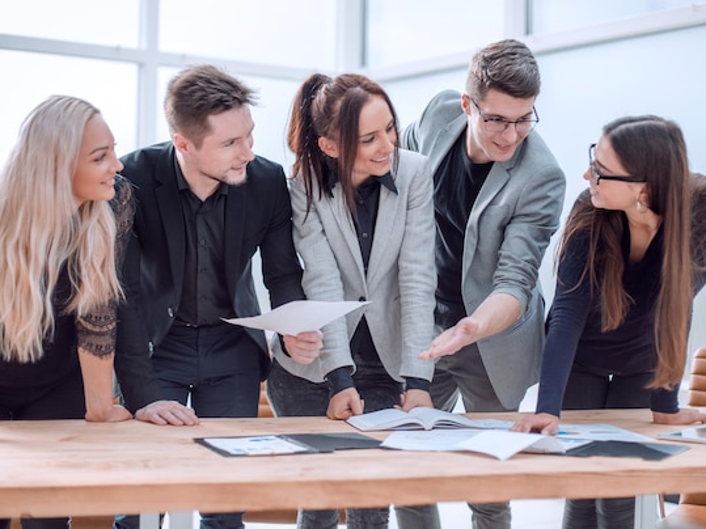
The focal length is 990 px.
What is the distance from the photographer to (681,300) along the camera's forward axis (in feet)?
7.89

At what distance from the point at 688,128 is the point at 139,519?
3666 millimetres

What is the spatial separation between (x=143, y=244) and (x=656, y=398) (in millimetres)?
1420

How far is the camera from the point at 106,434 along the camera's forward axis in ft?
7.18

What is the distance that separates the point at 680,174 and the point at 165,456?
1400 mm

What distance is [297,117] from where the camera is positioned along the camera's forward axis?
107 inches

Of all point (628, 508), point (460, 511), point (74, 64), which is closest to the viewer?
point (628, 508)

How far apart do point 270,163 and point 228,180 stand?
19 cm

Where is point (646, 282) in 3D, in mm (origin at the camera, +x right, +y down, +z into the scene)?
(761, 46, 2563)

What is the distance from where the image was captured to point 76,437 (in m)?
2.12

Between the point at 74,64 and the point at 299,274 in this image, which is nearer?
the point at 299,274

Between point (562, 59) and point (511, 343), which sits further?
point (562, 59)

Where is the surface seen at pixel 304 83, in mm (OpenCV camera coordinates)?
(-133, -497, 2708)

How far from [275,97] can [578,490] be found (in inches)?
204

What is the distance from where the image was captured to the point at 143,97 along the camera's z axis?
6.22 metres

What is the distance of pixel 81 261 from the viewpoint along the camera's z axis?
2.30m

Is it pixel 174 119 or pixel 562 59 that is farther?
pixel 562 59

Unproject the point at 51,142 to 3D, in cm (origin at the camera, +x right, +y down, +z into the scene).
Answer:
(-70, -28, 229)

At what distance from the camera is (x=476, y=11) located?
6.12 m

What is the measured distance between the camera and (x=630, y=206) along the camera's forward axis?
8.09ft

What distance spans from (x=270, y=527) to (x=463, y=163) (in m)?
2.28

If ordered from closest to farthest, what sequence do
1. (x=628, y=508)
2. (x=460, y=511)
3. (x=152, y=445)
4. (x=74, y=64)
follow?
(x=152, y=445), (x=628, y=508), (x=460, y=511), (x=74, y=64)

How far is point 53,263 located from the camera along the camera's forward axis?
2.27m
